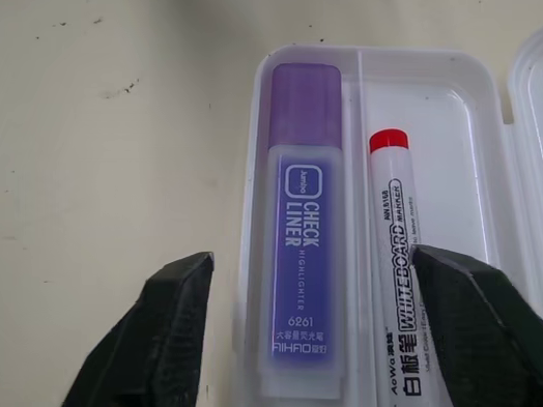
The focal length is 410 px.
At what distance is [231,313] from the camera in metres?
0.131

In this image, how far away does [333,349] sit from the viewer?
0.113 m

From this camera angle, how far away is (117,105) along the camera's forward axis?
16.3 centimetres

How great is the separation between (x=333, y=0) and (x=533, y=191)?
0.117 m

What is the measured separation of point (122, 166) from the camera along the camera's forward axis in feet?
0.500

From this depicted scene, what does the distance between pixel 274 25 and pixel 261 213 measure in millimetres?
89

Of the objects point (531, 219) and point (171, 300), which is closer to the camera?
point (171, 300)

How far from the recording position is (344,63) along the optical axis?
6.42 inches

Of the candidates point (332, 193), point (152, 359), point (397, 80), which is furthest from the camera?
point (397, 80)

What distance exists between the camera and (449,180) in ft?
0.492

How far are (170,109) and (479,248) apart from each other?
0.125m

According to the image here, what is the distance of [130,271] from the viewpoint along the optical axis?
0.451 ft

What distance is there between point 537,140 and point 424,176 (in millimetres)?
38

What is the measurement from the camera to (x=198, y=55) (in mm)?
172

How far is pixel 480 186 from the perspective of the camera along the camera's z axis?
14.7cm

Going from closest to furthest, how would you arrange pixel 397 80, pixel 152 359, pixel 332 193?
pixel 152 359
pixel 332 193
pixel 397 80

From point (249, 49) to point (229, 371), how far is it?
126 mm

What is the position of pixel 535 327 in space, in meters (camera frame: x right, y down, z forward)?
(0.042, 0.020, 0.064)

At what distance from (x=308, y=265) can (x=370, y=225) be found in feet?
0.102

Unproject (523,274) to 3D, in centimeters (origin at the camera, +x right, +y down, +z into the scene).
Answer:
(8.1, 2.3, 12.9)

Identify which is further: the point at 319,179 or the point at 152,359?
the point at 319,179

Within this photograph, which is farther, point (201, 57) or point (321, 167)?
point (201, 57)

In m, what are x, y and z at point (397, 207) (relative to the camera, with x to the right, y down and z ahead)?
(0.041, 0.001, 0.133)
